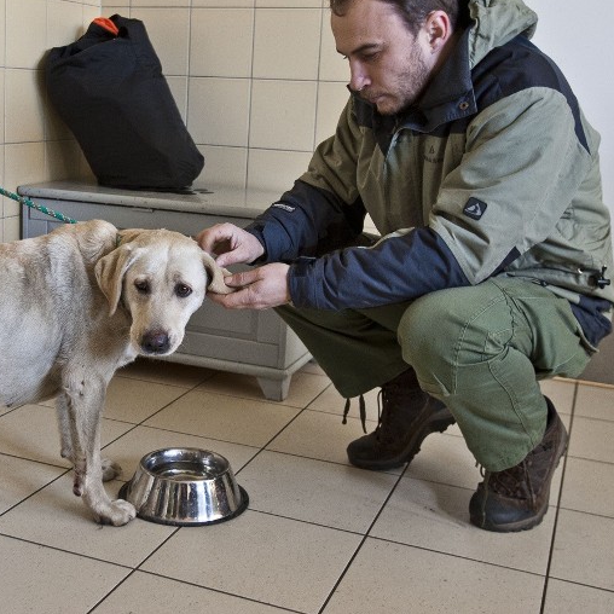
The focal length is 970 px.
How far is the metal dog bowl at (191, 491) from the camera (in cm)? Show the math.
Opposite edges: (118, 494), (248, 494)
True span: about 31.7 cm
Span in pixels = 248 - 118 = 130 px
Depth = focal length * true span / span in pixels = 970 * 31.7 / 130 = 236.5 cm
